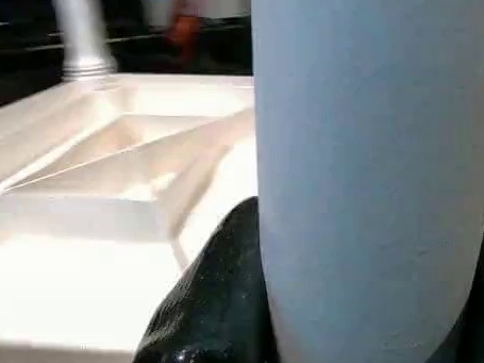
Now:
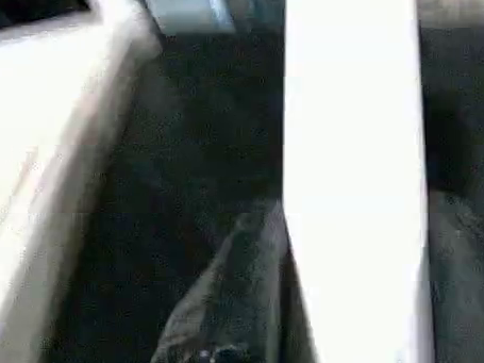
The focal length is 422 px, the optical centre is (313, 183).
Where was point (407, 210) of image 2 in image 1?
out of view
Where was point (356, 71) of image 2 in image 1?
out of view
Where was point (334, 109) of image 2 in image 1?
out of view
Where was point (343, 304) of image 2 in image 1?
out of view
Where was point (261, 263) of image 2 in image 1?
on the gripper
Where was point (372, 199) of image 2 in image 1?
out of view
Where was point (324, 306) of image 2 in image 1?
out of view
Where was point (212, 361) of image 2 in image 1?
on the gripper
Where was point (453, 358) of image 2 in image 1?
on the gripper
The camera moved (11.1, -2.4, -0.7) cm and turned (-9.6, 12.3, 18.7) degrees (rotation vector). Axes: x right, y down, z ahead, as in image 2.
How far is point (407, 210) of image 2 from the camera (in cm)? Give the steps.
In image 1: out of view, so can't triangulate
Estimated depth ≈ 8.8 cm
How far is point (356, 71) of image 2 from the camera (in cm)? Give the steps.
In image 1: out of view, so can't triangulate
Estimated depth ≈ 9.9 cm
